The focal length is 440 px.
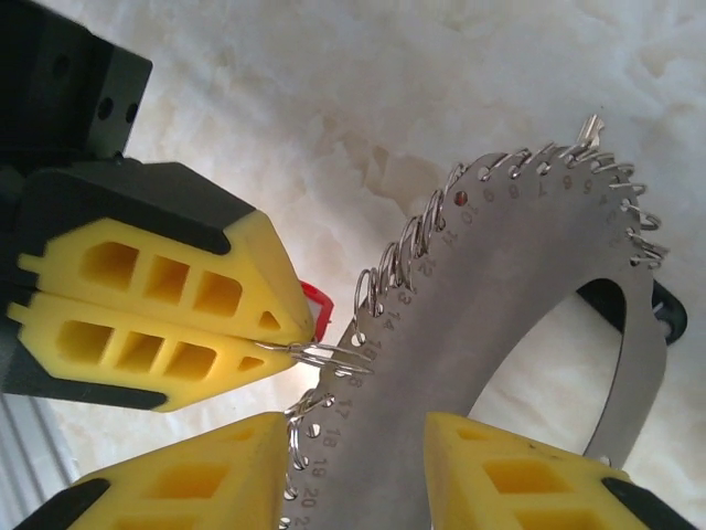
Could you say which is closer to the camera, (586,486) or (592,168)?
(586,486)

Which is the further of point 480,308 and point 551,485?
point 480,308

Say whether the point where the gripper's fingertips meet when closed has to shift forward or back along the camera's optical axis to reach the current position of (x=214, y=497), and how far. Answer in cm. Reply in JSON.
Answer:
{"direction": "back", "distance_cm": 3.4}

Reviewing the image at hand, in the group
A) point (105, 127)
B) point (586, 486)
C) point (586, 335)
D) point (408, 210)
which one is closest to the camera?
point (586, 486)

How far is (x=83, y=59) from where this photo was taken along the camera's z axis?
108mm

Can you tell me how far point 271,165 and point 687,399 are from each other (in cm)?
21.4

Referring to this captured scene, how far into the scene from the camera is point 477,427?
0.08 metres

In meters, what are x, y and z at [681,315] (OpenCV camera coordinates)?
(0.116, 0.016, 0.152)

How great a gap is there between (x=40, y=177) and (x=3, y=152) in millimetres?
23

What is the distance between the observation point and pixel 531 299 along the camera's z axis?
135 millimetres

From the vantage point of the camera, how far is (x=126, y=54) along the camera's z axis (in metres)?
0.12

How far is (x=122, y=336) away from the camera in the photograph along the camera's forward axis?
0.325 feet

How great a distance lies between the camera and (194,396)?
0.11 metres

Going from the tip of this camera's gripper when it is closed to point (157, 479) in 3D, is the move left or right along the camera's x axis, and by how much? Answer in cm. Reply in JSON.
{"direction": "left", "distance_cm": 3.1}

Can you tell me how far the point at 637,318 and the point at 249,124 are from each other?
0.708 ft

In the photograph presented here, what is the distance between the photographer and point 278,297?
0.350 feet

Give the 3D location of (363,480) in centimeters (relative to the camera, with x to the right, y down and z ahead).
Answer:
(0.3, 6.3, 12.8)

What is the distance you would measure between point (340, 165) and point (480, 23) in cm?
9.2

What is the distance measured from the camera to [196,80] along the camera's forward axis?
0.28 m

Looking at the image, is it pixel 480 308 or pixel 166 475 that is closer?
pixel 166 475

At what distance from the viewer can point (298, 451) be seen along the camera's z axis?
121 mm

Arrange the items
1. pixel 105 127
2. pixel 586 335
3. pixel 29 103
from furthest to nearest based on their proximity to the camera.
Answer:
pixel 586 335 → pixel 105 127 → pixel 29 103

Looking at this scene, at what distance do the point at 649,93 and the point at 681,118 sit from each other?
1.5 cm

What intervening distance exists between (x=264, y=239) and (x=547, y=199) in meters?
0.09

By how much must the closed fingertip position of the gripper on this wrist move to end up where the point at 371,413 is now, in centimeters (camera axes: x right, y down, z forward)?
(0.5, 0.6, 3.2)

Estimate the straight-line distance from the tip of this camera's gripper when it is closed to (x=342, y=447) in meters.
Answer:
0.04

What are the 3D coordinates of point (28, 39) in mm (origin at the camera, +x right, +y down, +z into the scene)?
(-71, -51, 94)
